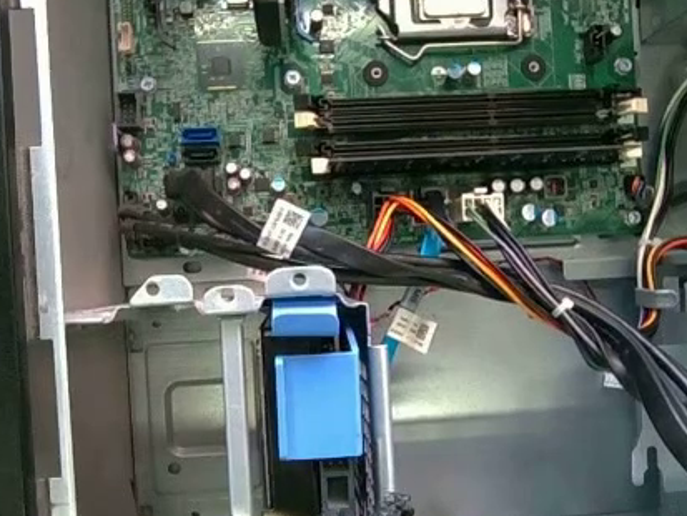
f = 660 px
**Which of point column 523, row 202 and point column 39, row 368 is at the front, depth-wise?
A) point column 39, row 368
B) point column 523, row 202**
A)

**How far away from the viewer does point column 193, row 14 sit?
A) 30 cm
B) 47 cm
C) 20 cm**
A)

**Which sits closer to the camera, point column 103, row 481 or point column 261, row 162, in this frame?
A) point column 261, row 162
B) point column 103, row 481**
B)

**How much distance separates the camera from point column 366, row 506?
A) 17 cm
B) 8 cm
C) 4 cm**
A)

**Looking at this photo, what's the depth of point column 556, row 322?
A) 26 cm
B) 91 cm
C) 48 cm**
A)

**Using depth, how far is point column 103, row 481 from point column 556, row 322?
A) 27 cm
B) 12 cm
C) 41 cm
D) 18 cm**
D)

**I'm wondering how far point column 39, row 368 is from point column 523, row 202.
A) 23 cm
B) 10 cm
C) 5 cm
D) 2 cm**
A)

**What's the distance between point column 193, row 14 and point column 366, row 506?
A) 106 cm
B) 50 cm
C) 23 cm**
C)

